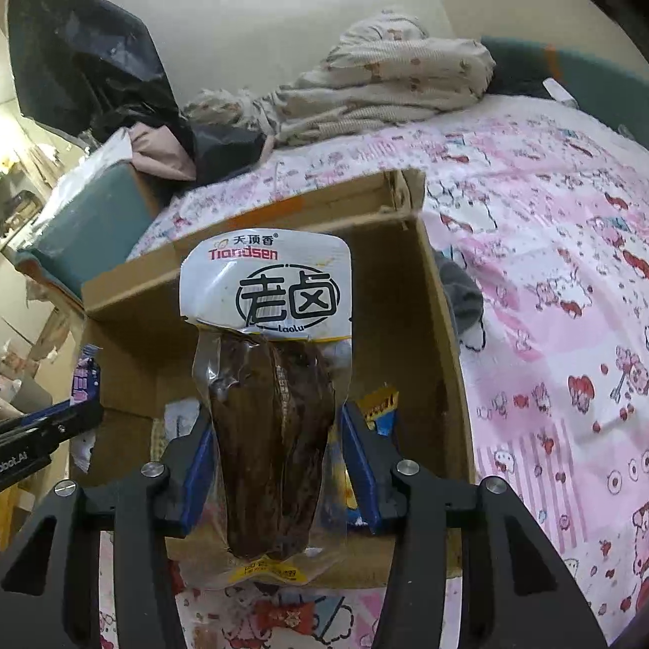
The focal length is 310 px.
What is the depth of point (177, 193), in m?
0.861
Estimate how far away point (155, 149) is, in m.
0.759
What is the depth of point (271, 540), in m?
0.096
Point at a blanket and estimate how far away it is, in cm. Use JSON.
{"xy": [379, 89], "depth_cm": 60.0}
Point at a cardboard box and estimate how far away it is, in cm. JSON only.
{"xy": [404, 341], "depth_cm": 21.6}
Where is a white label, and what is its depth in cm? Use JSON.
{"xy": [273, 282], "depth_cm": 10.3}
